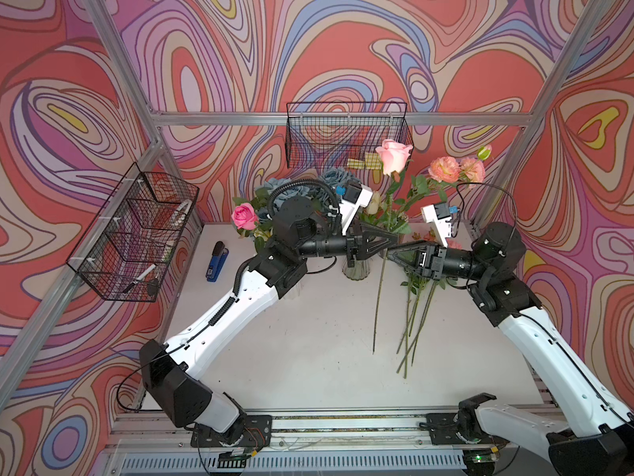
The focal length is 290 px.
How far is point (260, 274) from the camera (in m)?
0.494
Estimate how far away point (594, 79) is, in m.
0.722
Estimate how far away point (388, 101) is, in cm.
90.6
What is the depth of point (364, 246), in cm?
54.8
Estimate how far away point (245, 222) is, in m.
0.593
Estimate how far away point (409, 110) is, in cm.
93.0
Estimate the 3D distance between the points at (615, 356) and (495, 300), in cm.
44.5
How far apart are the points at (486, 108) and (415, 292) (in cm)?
63.2
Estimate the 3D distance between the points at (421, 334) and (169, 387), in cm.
74.3
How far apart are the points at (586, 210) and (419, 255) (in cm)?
53.1
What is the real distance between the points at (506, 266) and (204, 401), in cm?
54.2
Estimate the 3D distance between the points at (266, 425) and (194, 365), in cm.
44.8
